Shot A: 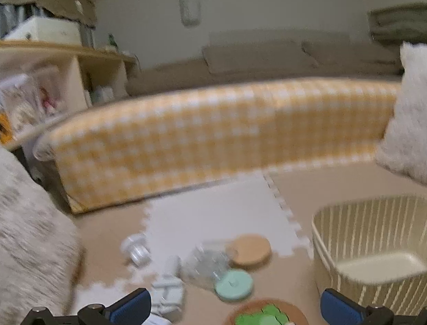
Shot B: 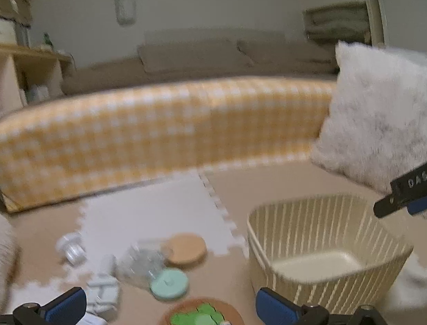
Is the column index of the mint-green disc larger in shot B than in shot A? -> no
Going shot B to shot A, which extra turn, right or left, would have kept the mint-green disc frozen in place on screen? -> right
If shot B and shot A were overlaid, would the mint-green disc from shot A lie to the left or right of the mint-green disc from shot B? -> right
